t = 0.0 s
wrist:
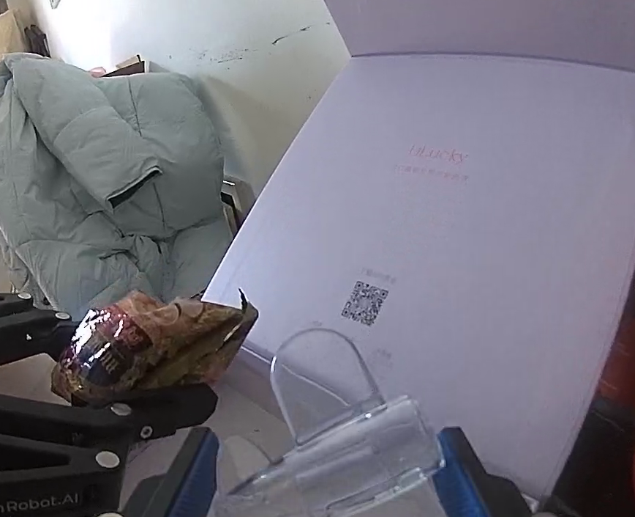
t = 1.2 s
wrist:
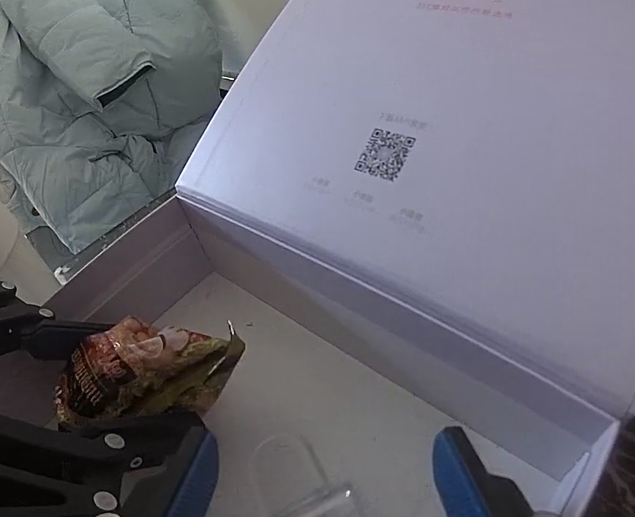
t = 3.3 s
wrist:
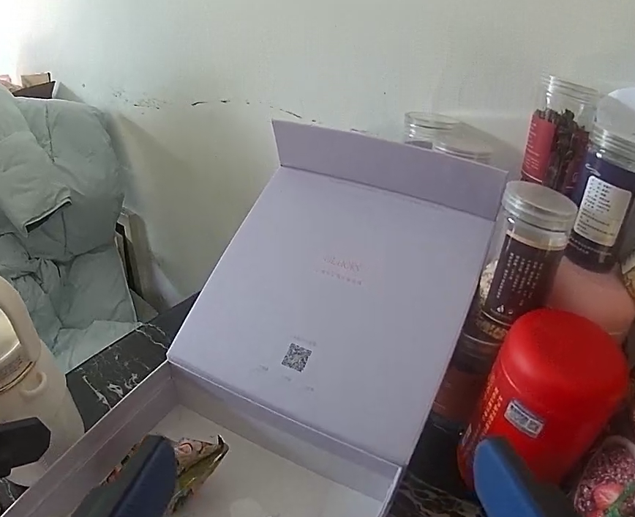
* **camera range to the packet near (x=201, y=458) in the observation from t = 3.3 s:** 31.1 cm
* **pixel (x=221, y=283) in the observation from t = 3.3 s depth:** 40.4 cm
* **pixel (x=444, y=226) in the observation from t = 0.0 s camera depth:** 21.0 cm
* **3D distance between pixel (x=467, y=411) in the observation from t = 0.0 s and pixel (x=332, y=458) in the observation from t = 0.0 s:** 8.4 cm
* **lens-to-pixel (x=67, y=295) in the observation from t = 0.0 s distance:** 67.3 cm
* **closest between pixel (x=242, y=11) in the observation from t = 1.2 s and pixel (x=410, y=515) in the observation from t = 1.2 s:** pixel (x=410, y=515) in the observation from t = 1.2 s
